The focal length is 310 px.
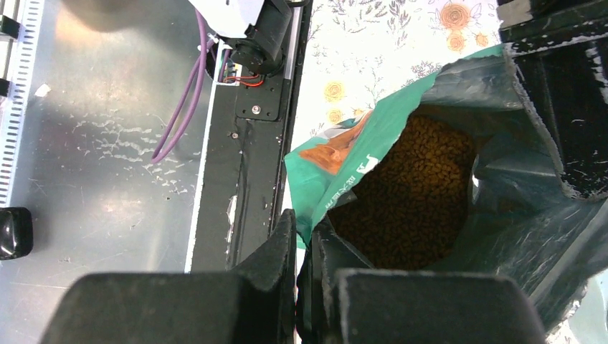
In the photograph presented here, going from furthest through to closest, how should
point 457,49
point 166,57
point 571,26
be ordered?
point 166,57 > point 457,49 > point 571,26

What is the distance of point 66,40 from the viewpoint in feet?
1.77

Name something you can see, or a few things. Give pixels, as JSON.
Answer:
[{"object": "pet food", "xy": [411, 193]}]

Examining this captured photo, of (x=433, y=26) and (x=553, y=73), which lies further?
(x=433, y=26)

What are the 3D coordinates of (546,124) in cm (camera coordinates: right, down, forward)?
(9.6, -2.1, 12.3)

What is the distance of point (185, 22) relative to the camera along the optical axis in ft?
1.71

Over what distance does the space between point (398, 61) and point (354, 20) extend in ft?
0.32

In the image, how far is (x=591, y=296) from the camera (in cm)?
41.2

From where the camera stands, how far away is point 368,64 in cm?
49.1

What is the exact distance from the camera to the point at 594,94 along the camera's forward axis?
0.11 m

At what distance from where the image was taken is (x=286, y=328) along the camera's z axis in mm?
57

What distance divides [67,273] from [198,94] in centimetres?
37.5

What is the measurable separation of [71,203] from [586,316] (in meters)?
0.80

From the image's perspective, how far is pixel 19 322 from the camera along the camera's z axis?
20.55 inches

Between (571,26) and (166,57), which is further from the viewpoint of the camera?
(166,57)

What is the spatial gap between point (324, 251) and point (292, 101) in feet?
1.43

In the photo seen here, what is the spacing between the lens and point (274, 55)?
0.40 m

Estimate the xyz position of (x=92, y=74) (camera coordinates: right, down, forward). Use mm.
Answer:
(-372, -176, 533)
